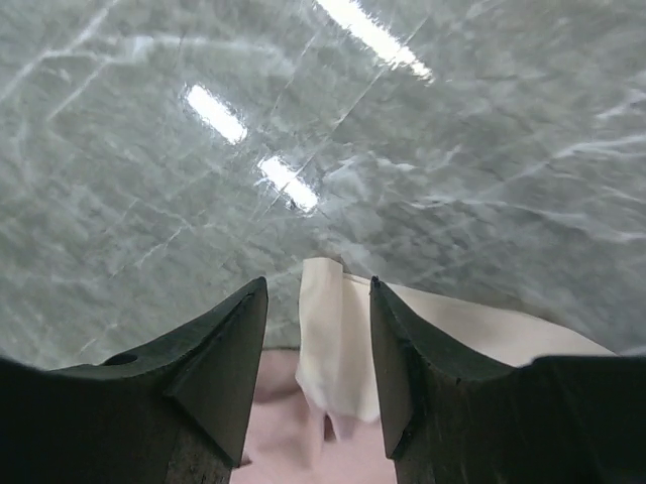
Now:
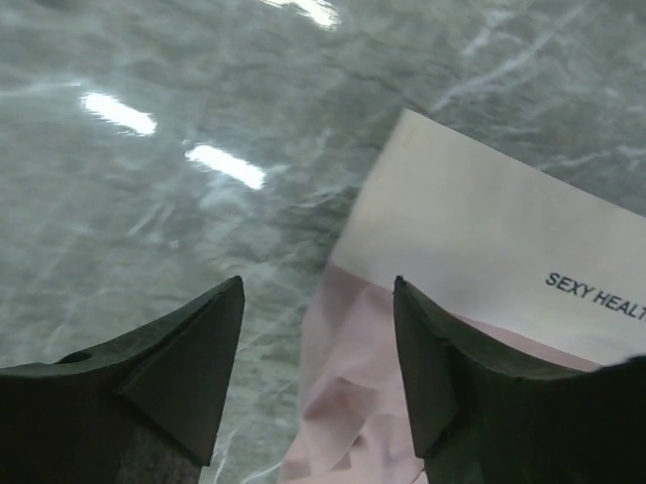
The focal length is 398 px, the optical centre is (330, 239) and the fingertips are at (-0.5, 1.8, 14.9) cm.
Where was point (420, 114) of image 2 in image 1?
[542, 157]
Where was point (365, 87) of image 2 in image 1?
[503, 121]
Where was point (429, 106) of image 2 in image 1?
[552, 152]
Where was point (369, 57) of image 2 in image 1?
[516, 98]
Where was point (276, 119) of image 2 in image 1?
[418, 125]
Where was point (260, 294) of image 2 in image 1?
[349, 271]
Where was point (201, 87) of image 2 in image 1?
[365, 81]
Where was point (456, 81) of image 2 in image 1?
[584, 138]
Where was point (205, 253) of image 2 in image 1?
[311, 220]
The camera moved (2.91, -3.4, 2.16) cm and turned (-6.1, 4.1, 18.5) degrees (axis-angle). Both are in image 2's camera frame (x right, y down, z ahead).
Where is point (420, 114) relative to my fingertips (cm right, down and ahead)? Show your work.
Match in image 1: (542, 157)
Lens distortion: small
Without the rotation = (542, 157) rotated by (6.1, -4.1, -18.5) degrees = (471, 56)
Disparity in y = 56 - 114 = -58 px
Pixels from centre = 56 - 239 = -183 px
Depth = (focal length · move down - pixels from centre · move ahead) / disparity = (398 · (-3.4) - (-183) · 2.16) / (-58) = (-1353.2 - (-395.28)) / (-58) = -957.92 / (-58) = 16.5 cm
Right of the camera = (x - centre x) · depth / focal length = (420 - 330) · 16.5 / 398 = 3.7 cm
Down from the camera = (y - centre y) · depth / focal length = (114 - 239) · 16.5 / 398 = -5.2 cm
Offset = (right, down, depth) - fingertips = (3.7, -5.2, 16.5) - (-0.5, 1.8, 14.9) = (4.2, -7.0, 1.6) cm
Would closing now pinch that exact spot? no
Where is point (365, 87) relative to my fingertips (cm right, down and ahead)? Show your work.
Match in image 1: (503, 121)
Lens distortion: small
Without the rotation = (503, 121) rotated by (6.1, -4.1, -18.5) degrees = (424, 31)
Disparity in x = 424 - 365 = 59 px
Pixels from centre = 424 - 330 = 94 px
Depth = (focal length · move right - pixels from centre · move ahead) / disparity = (398 · 2.91 - 94 · 2.16) / 59 = (1158.18 - 203.04) / 59 = 955.14 / 59 = 16.2 cm
Right of the camera = (x - centre x) · depth / focal length = (365 - 330) · 16.2 / 398 = 1.4 cm
Down from the camera = (y - centre y) · depth / focal length = (87 - 239) · 16.2 / 398 = -6.2 cm
Offset = (right, down, depth) - fingertips = (1.4, -6.2, 16.2) - (-0.5, 1.8, 14.9) = (1.9, -8.0, 1.3) cm
Would closing now pinch that exact spot? no
